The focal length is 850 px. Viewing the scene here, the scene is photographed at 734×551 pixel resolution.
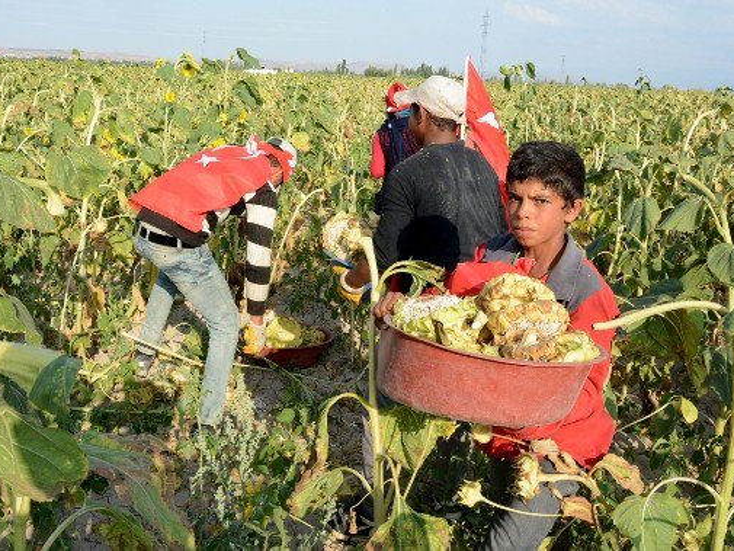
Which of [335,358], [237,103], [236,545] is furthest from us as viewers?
[237,103]

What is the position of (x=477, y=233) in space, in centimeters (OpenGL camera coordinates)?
(38, 15, -297)

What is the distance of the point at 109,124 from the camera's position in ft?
17.1

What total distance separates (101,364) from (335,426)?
1.25m

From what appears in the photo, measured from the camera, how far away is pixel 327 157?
7.86 meters

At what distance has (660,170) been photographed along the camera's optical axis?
14.4 ft

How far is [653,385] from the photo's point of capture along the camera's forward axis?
3999 mm

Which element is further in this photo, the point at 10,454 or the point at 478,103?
the point at 478,103

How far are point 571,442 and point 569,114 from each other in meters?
8.76

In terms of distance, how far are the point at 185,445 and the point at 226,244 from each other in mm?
2601

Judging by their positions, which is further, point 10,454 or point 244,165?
point 244,165

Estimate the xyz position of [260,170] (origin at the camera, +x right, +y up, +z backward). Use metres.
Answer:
(-0.45, 0.45, -3.60)

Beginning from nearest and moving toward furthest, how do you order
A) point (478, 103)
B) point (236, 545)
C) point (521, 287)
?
1. point (521, 287)
2. point (236, 545)
3. point (478, 103)

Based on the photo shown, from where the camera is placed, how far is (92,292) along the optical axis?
441 centimetres

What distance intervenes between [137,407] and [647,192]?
247 cm

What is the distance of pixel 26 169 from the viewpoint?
430cm

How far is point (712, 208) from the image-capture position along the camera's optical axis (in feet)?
8.09

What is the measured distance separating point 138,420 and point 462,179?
1.82m

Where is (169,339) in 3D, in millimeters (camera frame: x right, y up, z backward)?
(-1114, -360, -4750)

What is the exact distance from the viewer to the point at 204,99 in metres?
10.7

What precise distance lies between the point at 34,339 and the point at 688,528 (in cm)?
185

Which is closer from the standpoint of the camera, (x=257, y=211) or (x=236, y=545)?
(x=236, y=545)

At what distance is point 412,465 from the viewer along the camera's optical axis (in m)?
2.16
